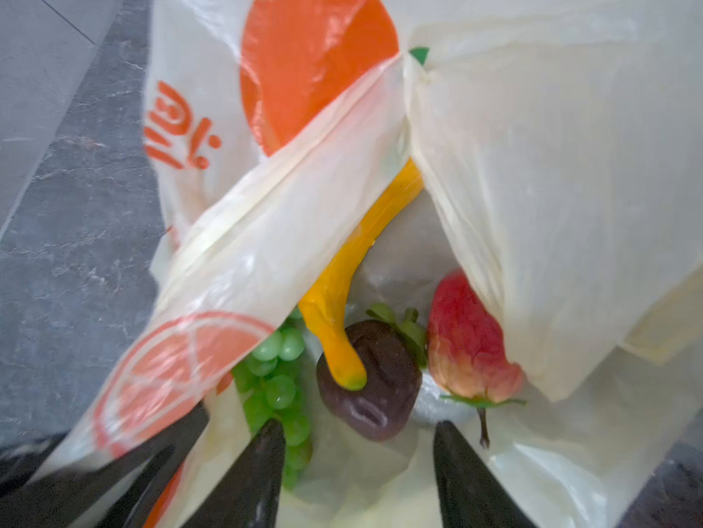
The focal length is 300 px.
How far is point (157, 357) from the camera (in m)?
0.09
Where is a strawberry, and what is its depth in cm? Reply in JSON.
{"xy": [467, 348], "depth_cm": 14.6}
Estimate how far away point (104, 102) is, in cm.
29.2
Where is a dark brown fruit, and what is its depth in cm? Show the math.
Location: (367, 388)
Edge pixels: (340, 417), (403, 344)
Size in the image = sqrt((403 - 340)^2 + (417 - 344)^2) = 96 px
Physical size ≈ 4.8 cm
Distance = focal length * physical size / size in the image = 300 * 4.8 / 96 = 15.0 cm
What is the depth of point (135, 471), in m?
0.11
